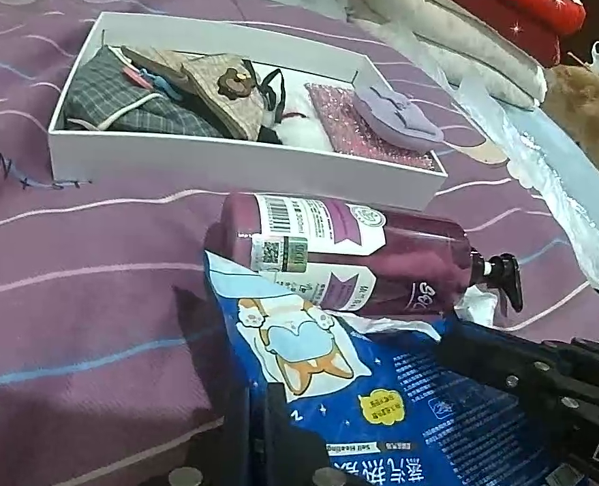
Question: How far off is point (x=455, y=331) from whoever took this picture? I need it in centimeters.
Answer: 17.8 centimeters or so.

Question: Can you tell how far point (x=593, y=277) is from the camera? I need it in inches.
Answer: Roughly 19.8 inches from the viewpoint.

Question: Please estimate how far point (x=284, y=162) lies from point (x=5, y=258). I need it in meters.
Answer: About 0.165 meters, straight-line.

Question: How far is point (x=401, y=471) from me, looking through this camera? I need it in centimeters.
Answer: I'd estimate 13.4 centimeters.

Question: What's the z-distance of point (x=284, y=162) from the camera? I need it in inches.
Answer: Its depth is about 9.9 inches.

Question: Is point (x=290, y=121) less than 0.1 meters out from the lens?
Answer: No.

